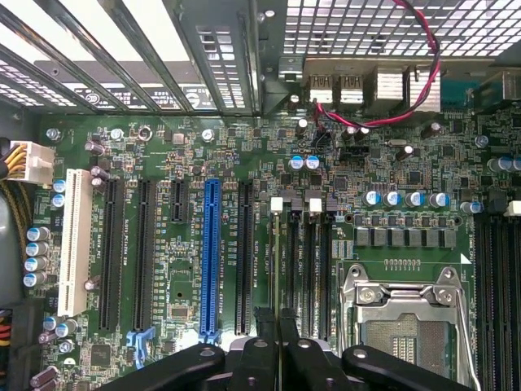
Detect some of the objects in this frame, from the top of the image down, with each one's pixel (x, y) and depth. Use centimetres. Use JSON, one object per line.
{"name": "white power connector", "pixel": [40, 160], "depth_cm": 18.9}
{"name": "black memory slot", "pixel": [146, 189], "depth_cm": 20.0}
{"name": "black expansion slot", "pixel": [179, 202], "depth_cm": 19.5}
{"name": "black memory slot", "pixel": [309, 228], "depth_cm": 19.5}
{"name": "black memory slot", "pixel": [514, 230], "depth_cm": 19.0}
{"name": "white expansion slot", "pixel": [76, 231], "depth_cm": 18.9}
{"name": "green motherboard", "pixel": [320, 233], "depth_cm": 19.6}
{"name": "black memory slot", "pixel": [292, 248], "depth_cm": 19.6}
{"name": "black memory slot", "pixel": [483, 260], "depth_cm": 19.2}
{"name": "black memory slot", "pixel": [326, 264], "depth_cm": 19.5}
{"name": "black memory slot", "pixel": [244, 266], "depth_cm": 19.6}
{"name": "black memory slot", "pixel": [271, 286], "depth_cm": 19.4}
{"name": "black memory slot", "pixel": [501, 299], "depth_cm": 18.9}
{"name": "black memory slot", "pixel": [109, 301], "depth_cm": 19.5}
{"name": "blue expansion slot", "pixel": [208, 332], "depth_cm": 18.7}

